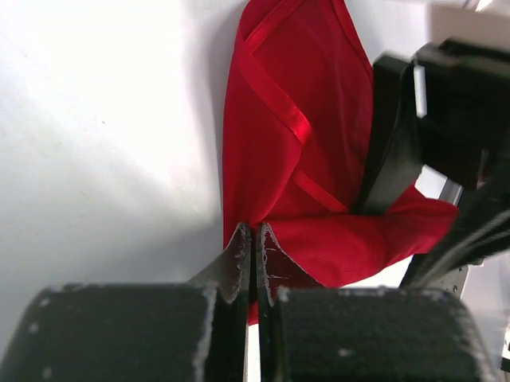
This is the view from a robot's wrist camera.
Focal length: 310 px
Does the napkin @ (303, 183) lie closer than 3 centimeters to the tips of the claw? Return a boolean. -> false
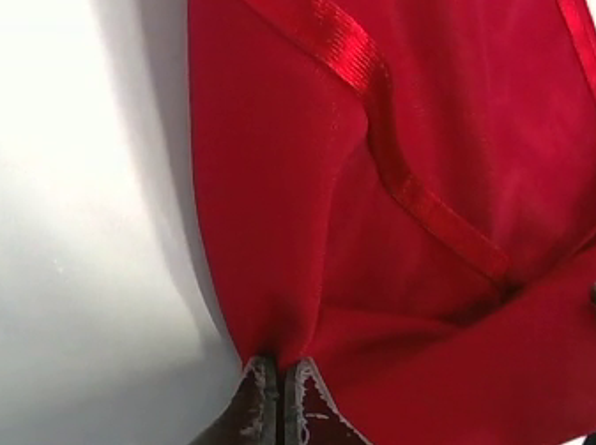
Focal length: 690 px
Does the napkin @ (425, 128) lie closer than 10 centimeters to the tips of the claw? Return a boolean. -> true
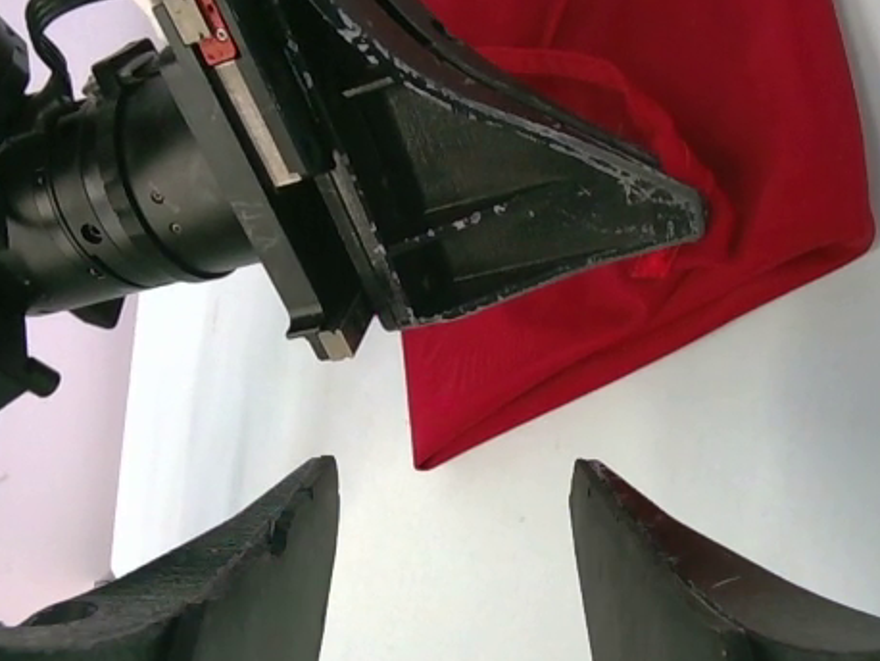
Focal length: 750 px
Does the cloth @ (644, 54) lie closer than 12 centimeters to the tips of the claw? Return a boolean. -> false
